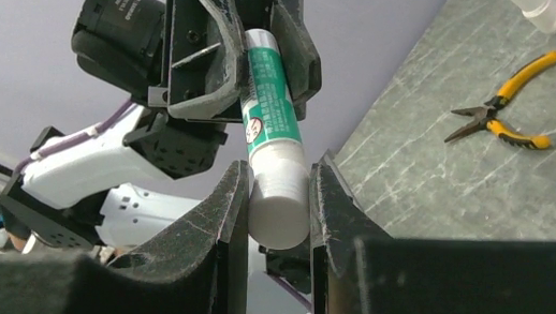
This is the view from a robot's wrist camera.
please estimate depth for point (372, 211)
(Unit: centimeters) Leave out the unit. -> 65.3
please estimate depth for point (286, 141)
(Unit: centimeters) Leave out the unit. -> 15.1
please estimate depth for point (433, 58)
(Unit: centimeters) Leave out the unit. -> 69.0
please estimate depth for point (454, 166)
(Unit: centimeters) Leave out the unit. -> 54.9
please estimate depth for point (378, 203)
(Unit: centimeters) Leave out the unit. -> 65.4
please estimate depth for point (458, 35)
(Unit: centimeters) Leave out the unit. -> 66.0
